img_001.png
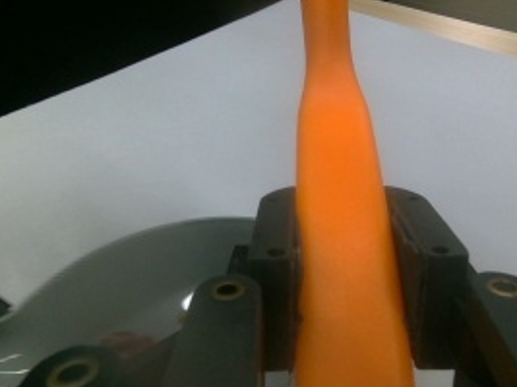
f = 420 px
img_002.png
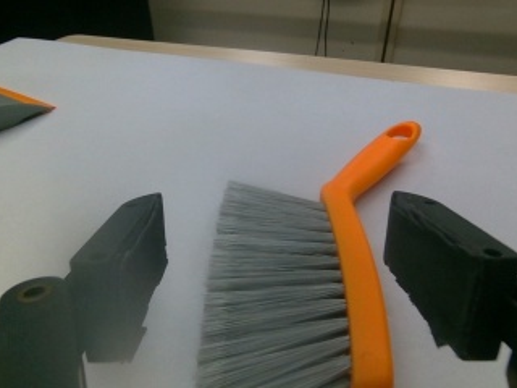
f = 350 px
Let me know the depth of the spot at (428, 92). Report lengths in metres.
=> 0.333 m
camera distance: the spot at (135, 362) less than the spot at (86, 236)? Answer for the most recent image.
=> yes
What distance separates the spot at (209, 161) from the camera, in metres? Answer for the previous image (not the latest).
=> 0.304 m
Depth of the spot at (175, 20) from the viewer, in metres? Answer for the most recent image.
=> 1.555 m
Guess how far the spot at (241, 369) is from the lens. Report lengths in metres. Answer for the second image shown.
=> 0.129 m
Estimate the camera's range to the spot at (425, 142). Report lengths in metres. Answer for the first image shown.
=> 0.288 m
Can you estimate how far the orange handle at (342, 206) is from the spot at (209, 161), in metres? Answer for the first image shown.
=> 0.217 m
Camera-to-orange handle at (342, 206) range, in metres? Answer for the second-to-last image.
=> 0.095 m
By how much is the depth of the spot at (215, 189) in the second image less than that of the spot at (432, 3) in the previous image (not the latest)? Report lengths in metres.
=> 1.172 m
